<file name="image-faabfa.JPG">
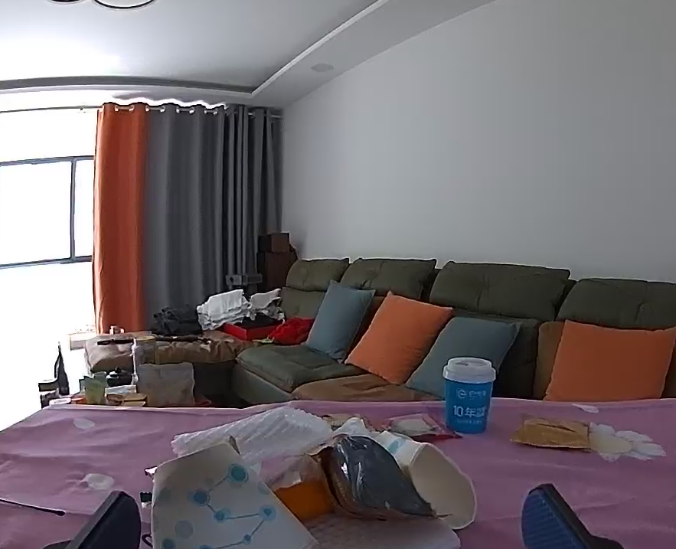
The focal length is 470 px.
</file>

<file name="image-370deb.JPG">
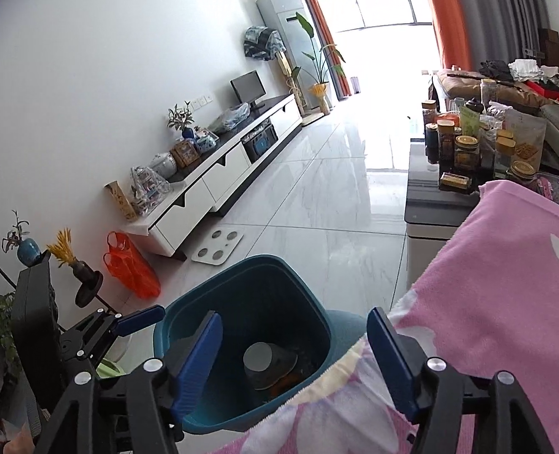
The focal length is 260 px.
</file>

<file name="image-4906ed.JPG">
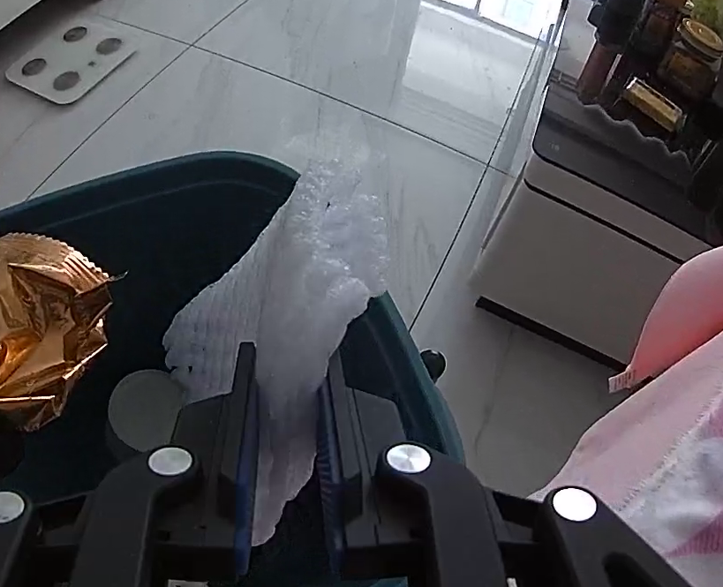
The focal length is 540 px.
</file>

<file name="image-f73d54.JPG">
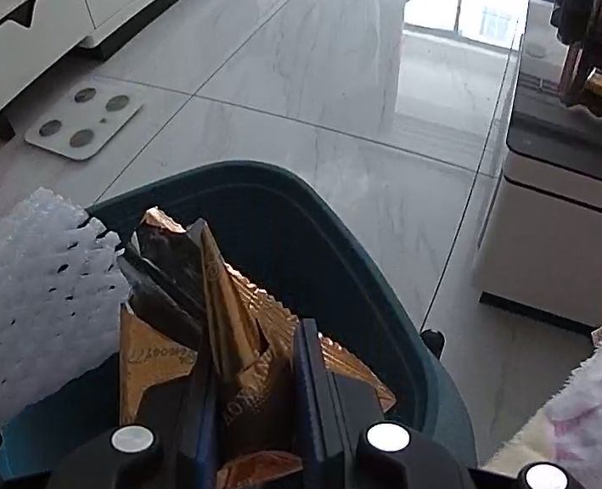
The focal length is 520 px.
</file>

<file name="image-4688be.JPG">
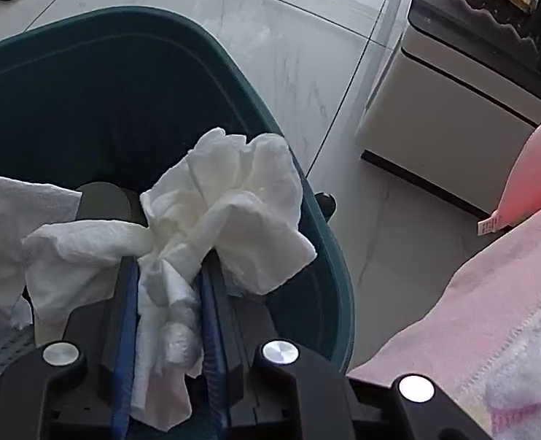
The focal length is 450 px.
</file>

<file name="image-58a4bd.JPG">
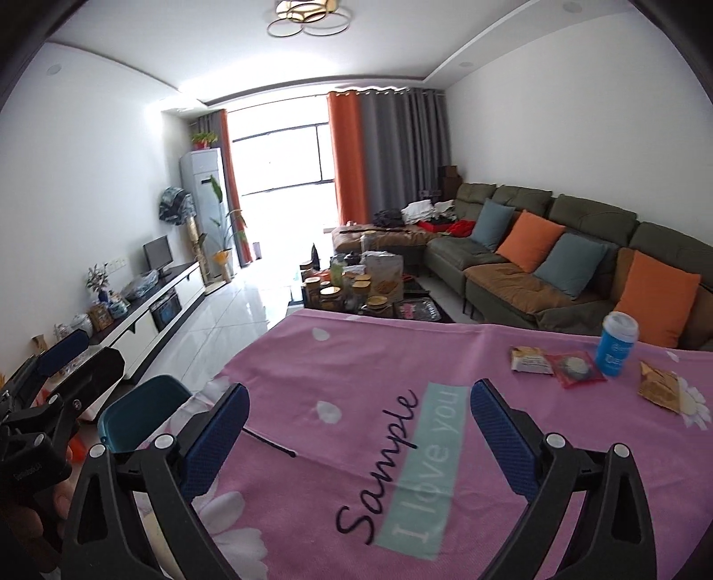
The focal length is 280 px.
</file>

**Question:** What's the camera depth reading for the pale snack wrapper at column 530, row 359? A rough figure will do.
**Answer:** 0.3m.

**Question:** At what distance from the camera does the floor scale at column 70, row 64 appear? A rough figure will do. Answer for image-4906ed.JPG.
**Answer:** 1.2m.

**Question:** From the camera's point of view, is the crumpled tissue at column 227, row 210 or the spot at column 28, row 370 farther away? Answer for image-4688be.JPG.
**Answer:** The crumpled tissue at column 227, row 210.

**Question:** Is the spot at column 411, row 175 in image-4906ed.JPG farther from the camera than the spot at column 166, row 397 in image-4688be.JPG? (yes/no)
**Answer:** Yes.

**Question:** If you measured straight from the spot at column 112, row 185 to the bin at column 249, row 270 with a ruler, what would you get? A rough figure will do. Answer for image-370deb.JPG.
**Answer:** 1.4m.

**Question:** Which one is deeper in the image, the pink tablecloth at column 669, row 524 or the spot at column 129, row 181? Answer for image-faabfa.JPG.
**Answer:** The spot at column 129, row 181.

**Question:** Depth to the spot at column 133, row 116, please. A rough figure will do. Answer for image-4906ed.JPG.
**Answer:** 1.1m.

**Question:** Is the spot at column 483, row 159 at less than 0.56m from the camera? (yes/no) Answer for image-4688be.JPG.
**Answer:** No.

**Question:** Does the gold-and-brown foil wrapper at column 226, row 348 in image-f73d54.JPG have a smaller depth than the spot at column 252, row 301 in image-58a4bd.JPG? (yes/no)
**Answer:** Yes.

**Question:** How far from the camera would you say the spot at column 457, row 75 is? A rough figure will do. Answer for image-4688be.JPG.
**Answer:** 0.6m.

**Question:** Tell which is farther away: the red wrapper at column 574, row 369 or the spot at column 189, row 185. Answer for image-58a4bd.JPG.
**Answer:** The spot at column 189, row 185.

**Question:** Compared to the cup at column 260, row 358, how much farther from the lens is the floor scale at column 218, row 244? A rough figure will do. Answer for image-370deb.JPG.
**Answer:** 1.2m.

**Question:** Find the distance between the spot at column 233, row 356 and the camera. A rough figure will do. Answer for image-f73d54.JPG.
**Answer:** 0.1m.

